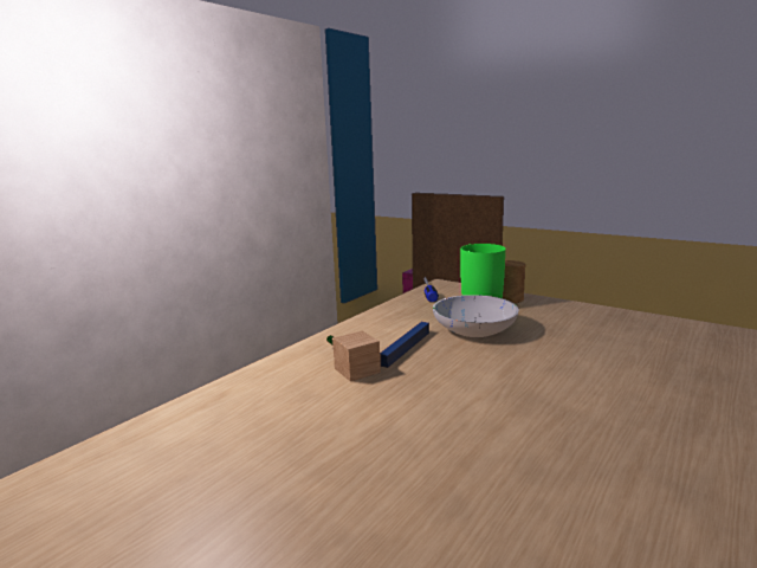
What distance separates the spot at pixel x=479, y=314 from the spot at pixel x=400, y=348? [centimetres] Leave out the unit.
19

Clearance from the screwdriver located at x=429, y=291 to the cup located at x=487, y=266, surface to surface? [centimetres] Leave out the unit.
4

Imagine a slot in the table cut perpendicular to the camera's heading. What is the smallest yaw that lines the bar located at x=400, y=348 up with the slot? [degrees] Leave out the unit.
60

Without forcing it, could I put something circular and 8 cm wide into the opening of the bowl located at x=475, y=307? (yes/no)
yes

